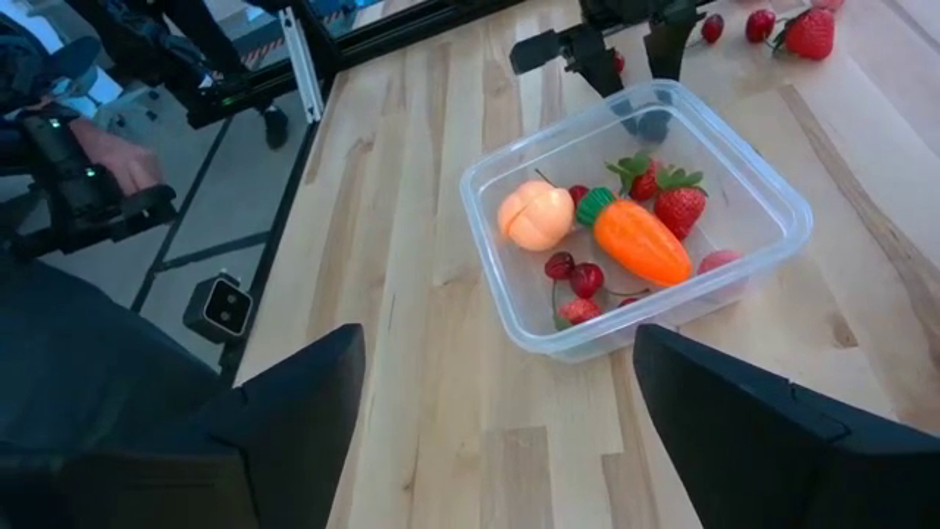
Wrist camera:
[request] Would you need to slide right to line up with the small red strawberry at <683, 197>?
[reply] yep
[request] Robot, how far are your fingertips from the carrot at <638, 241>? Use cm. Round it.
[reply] 22
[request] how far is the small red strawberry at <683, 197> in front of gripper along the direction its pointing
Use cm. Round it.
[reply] 22
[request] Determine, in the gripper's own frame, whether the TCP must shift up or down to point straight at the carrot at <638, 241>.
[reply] down
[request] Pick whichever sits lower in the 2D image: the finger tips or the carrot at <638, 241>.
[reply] the finger tips
